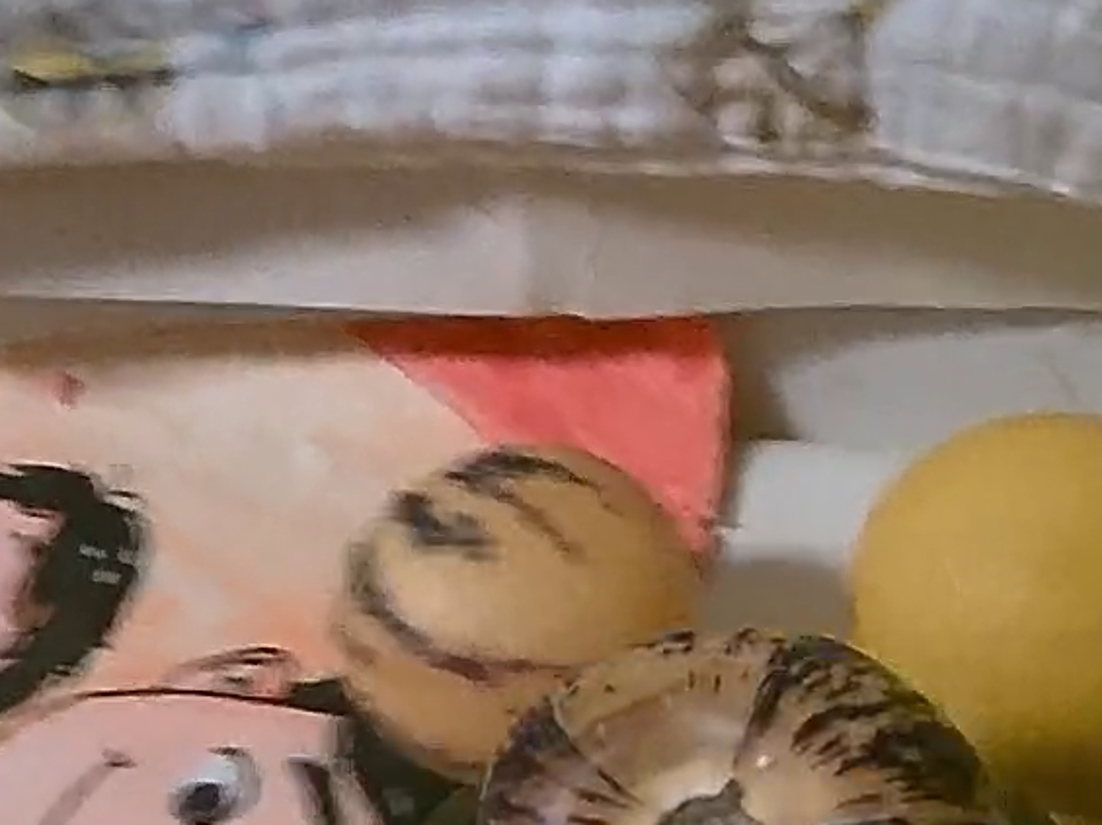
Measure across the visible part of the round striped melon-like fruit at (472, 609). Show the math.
Physical size ≈ 5.2 cm
Edge pixels: (351, 695), (643, 489)
Apparent size = √((643 - 351)² + (695 - 489)²) = 357 px
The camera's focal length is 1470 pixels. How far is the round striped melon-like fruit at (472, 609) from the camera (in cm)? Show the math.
Depth = focal length × physical size / apparent size = 1470 × 5.2 / 357 = 21.4 cm
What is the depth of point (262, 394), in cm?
29.9
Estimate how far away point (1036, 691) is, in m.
0.19
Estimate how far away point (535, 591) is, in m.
0.20
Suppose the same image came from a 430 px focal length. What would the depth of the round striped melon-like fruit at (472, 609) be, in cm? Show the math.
Depth = focal length × physical size / apparent size = 430 × 5.2 / 357 = 6.3 cm
